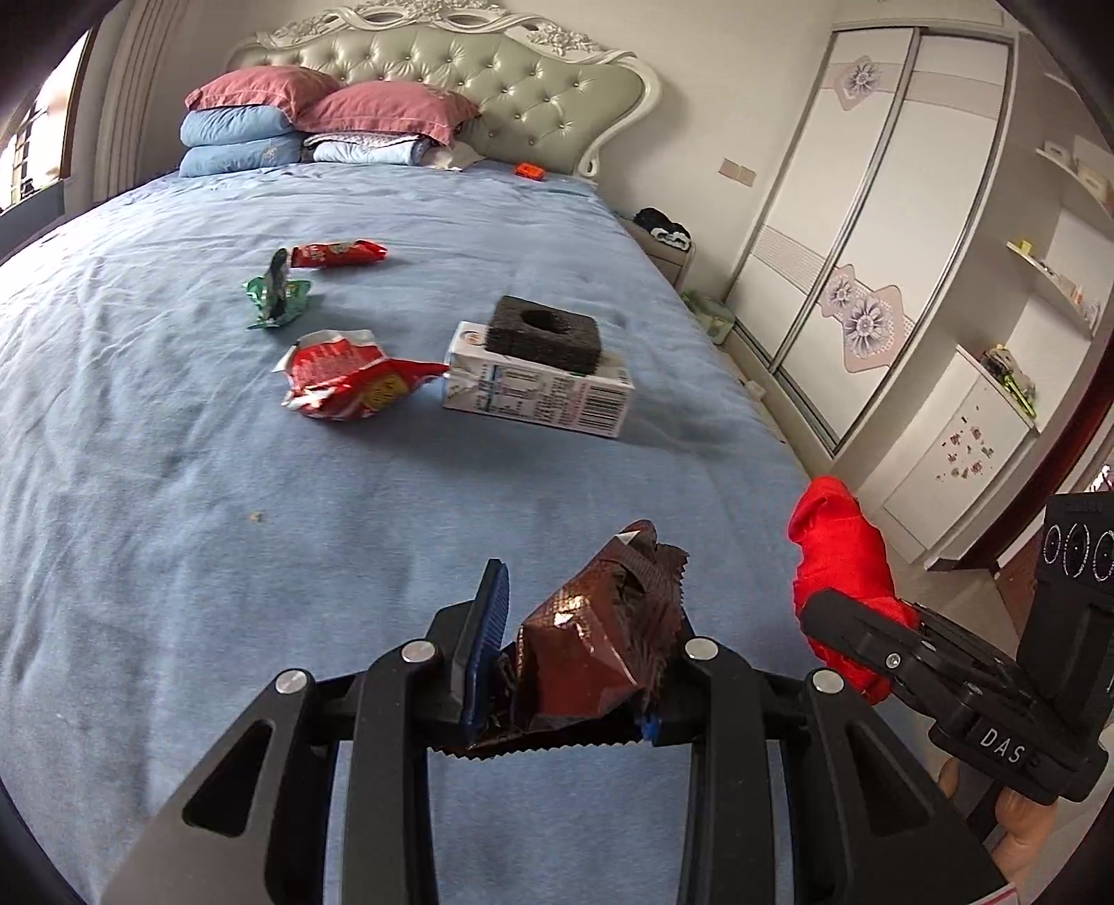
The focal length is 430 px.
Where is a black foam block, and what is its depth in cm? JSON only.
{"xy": [547, 335], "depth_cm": 23.5}
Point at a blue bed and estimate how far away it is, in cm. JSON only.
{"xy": [209, 523], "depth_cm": 14.4}
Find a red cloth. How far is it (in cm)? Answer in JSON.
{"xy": [836, 544], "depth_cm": 13.5}
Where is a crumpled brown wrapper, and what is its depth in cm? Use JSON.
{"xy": [599, 641], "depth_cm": 7.6}
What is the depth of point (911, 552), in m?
1.19
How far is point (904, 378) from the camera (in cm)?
102.7
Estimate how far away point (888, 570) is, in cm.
12.4
